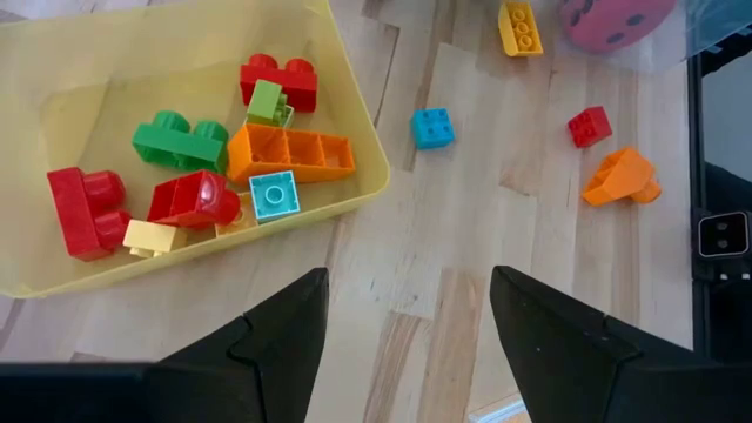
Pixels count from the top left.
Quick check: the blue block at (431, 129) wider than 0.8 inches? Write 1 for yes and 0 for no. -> 1
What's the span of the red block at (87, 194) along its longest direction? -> 2.5 inches
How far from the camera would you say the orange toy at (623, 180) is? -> 14.7 inches
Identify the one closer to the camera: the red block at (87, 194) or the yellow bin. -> the red block
